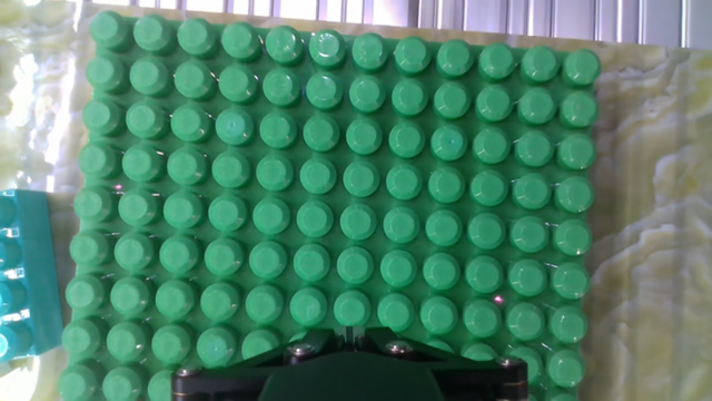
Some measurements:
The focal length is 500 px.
Tell me the distance from the viewpoint to the spot at x=576, y=282. [centimetres]
37.1 centimeters
What is the depth value of the spot at x=601, y=177? [centimetres]
43.9 centimeters
Report the depth value at the spot at x=366, y=138. [centimetres]
37.0 centimeters
Determine the additional camera distance of the spot at x=659, y=28 over the spot at x=497, y=187. [centimetres]
7.8 centimeters
quick q: the spot at x=421, y=75 under 20 centimeters from the cam? (Y/N)
N
From the camera, how far is the spot at x=628, y=292? [centimetres]
43.5 centimeters
